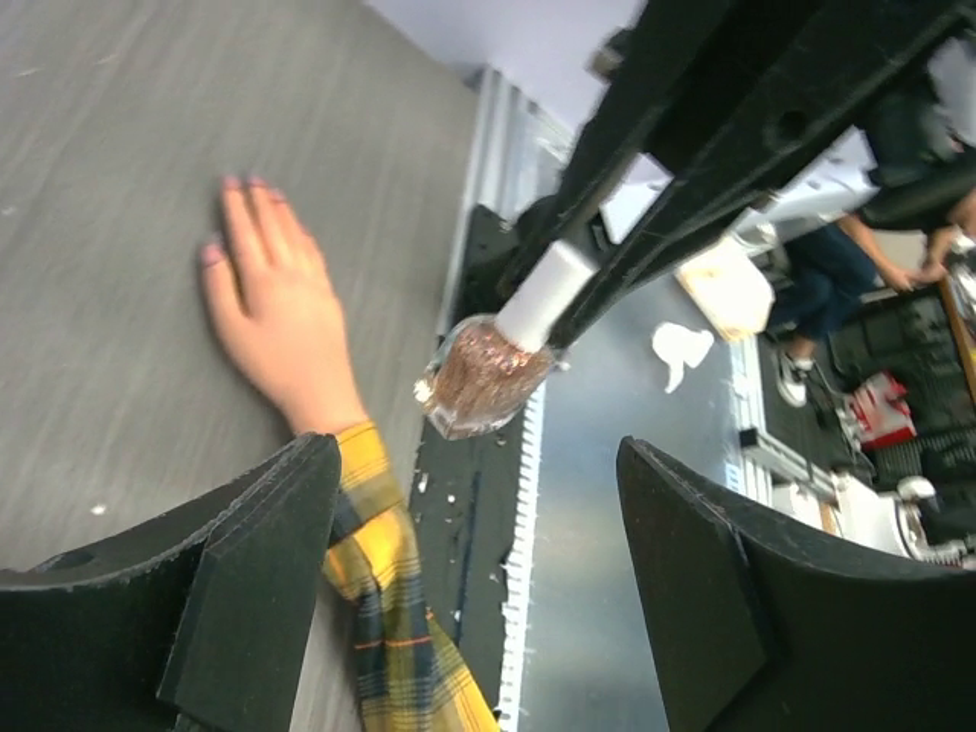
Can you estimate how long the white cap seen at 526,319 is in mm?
31 millimeters.
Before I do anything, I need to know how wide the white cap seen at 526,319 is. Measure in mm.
14 millimeters.
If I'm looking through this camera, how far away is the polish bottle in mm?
170 millimeters.
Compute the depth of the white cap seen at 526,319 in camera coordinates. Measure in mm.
168 millimeters.
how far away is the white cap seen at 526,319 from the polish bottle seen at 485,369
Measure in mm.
18 millimeters.
